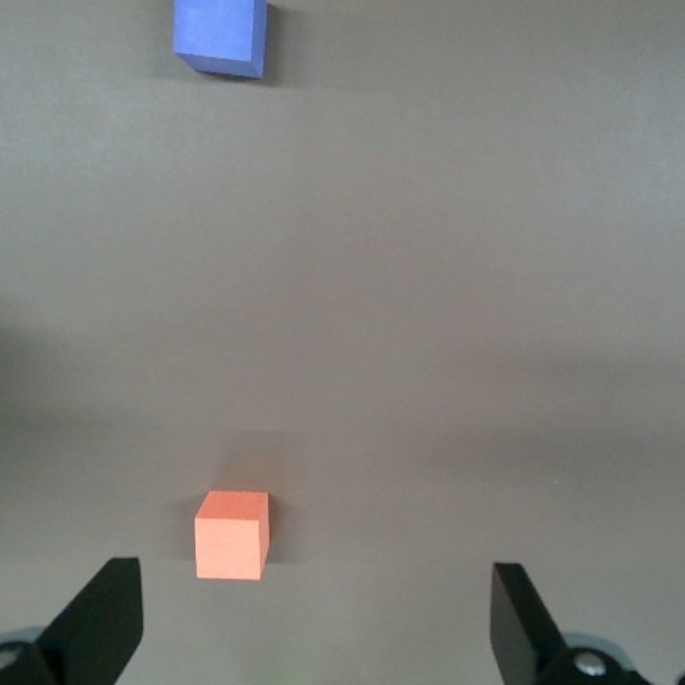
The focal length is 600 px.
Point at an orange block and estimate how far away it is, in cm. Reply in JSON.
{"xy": [231, 519], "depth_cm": 55.8}
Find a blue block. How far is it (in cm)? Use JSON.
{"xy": [222, 19], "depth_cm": 45.2}
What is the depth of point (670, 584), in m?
0.64
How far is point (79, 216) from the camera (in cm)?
54.0
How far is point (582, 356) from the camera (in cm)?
57.8
